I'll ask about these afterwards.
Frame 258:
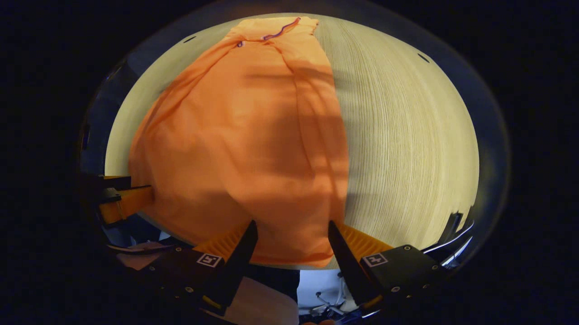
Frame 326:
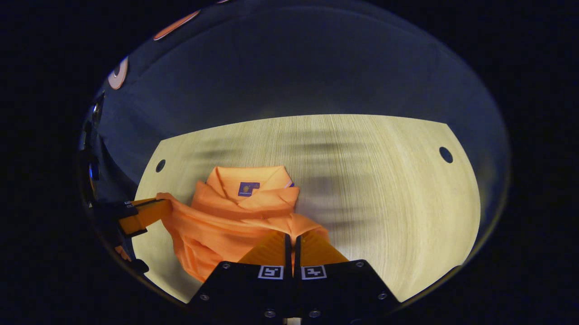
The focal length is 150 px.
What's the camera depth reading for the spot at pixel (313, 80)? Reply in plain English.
It's 0.23 m away.
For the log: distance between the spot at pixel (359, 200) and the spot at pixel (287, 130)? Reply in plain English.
About 0.23 m.
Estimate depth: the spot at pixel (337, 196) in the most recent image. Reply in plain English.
The spot at pixel (337, 196) in the most recent image sits about 0.22 m away.
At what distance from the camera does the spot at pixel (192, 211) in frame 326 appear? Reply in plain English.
Somewhere near 0.18 m.
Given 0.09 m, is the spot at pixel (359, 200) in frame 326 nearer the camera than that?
No.
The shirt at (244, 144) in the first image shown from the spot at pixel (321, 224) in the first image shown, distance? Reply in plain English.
0.12 m
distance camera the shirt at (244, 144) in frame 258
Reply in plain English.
0.14 m.
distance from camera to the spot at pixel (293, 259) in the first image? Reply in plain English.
It's about 0.13 m away.
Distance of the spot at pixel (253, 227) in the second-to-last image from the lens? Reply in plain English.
About 0.12 m from the camera.
